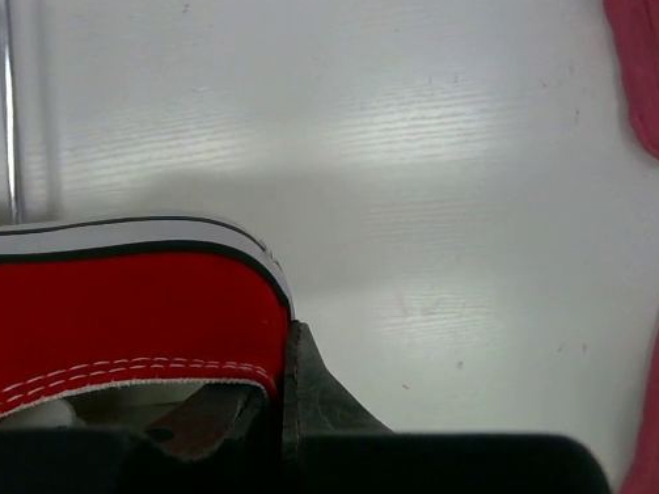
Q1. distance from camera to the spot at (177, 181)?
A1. Approximately 0.355 meters.

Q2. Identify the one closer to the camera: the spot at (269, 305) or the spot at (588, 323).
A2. The spot at (269, 305).

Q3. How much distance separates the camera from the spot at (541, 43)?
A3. Approximately 0.345 meters.

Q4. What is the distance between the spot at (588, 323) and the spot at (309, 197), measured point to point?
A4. Approximately 0.221 meters.

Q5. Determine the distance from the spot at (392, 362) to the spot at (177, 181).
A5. Approximately 0.202 meters.

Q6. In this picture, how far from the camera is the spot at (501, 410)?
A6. Approximately 0.392 meters.

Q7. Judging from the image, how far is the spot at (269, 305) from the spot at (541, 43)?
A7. Approximately 0.293 meters.

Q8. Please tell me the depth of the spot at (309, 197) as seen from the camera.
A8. Approximately 0.359 meters.

